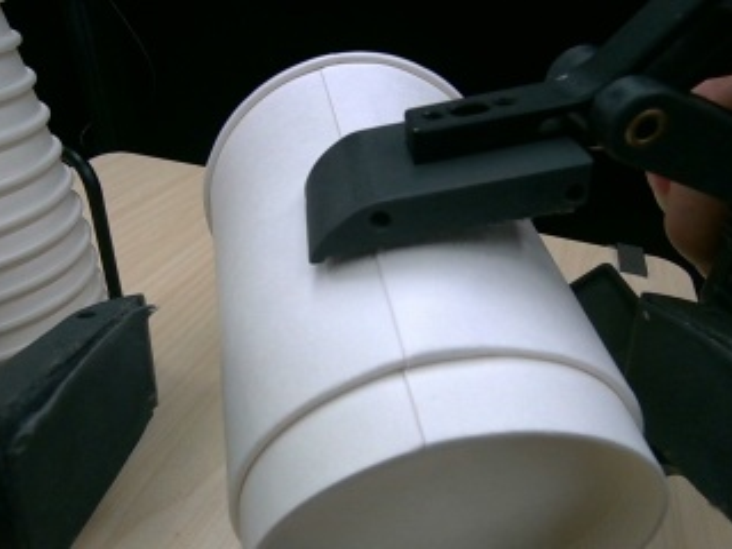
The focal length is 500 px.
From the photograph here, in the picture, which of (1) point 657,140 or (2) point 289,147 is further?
(2) point 289,147

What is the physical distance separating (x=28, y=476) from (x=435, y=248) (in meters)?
0.06

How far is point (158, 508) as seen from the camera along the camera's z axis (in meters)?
0.21

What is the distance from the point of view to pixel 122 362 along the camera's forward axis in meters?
0.09

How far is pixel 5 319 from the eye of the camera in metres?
0.18

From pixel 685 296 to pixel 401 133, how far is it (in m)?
0.38

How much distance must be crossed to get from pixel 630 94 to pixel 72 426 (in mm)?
89

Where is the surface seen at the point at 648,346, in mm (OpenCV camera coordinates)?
(55, 14, 98)

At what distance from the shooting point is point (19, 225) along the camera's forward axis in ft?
0.56

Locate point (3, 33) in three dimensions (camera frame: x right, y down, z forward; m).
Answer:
(-0.125, -0.083, 0.165)

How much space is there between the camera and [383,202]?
0.201 feet

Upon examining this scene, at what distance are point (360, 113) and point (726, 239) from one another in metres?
0.07

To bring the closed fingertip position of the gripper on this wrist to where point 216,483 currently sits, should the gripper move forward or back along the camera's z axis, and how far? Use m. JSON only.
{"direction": "forward", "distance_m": 0.108}

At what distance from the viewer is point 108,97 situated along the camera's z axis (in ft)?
3.92

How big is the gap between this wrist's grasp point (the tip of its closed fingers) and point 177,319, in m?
0.24

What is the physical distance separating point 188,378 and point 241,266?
21.4cm

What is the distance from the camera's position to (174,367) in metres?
0.28

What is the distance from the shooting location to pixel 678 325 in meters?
0.09

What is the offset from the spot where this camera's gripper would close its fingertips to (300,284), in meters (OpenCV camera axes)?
(-0.016, -0.005, -0.043)

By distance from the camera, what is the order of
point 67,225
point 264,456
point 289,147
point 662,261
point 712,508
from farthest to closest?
1. point 662,261
2. point 712,508
3. point 67,225
4. point 289,147
5. point 264,456

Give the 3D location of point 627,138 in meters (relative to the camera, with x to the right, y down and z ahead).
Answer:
(0.032, -0.017, 0.061)

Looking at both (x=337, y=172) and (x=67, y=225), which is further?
(x=67, y=225)

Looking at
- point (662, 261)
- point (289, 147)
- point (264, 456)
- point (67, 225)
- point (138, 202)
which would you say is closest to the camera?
point (264, 456)

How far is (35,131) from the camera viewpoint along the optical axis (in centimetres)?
17.5

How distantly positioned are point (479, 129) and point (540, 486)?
0.05 m

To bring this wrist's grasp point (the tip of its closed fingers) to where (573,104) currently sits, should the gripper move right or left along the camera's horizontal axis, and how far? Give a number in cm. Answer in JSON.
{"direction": "right", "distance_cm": 2.0}

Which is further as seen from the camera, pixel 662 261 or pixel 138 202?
pixel 138 202
